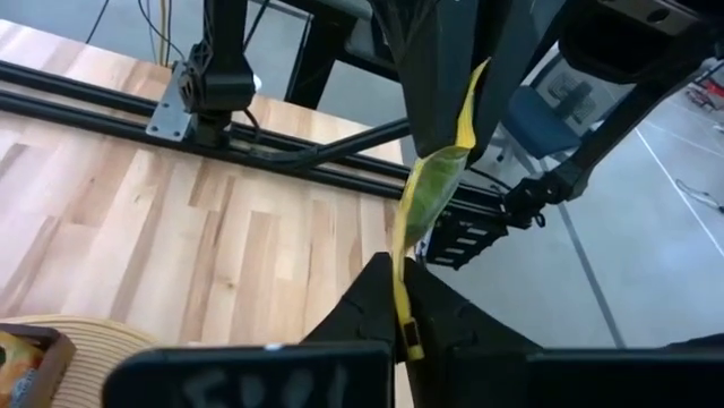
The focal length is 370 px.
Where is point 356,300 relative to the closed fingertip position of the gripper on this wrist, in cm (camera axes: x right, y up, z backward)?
(-1.2, 0.0, 3.4)

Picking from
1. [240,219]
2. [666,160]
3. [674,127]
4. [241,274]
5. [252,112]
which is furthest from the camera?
[674,127]

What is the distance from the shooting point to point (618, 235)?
8.258 ft

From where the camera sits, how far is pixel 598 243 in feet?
7.791

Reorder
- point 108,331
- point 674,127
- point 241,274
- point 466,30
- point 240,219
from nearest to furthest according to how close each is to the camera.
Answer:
1. point 466,30
2. point 108,331
3. point 241,274
4. point 240,219
5. point 674,127

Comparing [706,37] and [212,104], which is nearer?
[706,37]

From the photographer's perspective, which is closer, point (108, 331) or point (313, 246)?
point (108, 331)

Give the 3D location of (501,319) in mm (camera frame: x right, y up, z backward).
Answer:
(636, -519, -1700)

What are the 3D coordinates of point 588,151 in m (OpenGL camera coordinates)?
(0.369, 0.093, -0.600)

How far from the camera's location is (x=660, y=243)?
8.744 ft

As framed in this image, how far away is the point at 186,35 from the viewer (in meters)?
1.854

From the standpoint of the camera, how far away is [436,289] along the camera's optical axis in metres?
0.081

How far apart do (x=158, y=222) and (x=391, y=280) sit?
0.485m

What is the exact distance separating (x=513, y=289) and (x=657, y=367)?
1.979 metres

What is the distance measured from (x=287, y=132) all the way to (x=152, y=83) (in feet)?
0.770

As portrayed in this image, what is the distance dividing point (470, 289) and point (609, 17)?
5.541 ft

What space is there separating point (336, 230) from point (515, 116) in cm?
180.8

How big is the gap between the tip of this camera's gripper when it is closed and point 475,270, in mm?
1814

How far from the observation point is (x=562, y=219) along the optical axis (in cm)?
236.9

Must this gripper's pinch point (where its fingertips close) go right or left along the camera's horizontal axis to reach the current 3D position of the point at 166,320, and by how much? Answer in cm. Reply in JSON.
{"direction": "left", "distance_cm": 24.0}

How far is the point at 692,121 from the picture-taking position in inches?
180.26

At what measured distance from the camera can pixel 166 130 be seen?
0.542 meters

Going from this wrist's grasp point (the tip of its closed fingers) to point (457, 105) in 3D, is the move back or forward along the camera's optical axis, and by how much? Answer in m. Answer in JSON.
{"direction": "back", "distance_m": 0.021}

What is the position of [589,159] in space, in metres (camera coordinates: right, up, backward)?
(0.373, 0.080, -0.604)

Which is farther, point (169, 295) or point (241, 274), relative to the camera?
point (241, 274)

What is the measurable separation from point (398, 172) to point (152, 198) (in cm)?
41.0

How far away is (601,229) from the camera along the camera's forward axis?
2478 mm
